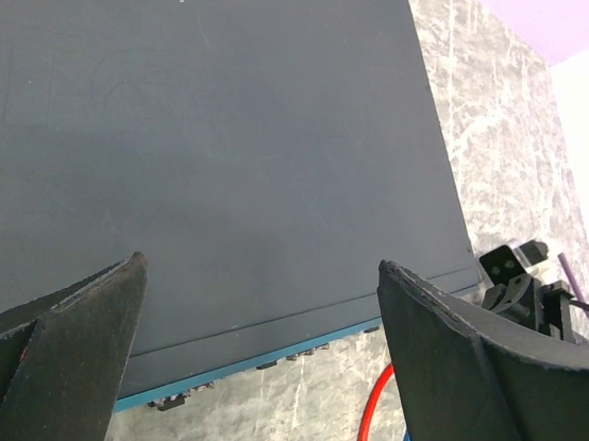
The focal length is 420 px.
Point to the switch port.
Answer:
[289, 356]

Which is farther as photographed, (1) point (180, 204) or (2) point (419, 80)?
(2) point (419, 80)

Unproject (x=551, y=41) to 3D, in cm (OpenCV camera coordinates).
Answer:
(46.4, -32.3, 76.3)

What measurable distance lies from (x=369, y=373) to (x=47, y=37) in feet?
0.980

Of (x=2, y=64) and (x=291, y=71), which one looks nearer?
(x=2, y=64)

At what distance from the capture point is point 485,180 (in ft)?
1.712

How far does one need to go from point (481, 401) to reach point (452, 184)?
12.98 inches

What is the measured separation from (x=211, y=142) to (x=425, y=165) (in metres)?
0.206

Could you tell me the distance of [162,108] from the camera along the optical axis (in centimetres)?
21.3

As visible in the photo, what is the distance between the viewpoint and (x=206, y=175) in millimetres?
221

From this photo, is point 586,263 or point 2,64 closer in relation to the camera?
point 2,64

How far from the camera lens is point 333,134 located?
29.3 centimetres

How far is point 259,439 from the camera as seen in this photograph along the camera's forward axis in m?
0.253

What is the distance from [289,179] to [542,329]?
25.7 centimetres

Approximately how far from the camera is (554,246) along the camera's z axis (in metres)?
0.616

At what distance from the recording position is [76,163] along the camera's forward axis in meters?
0.180

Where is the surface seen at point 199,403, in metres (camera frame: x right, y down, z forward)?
(-0.054, 0.104, 0.234)

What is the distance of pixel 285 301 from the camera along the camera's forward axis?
0.768 feet
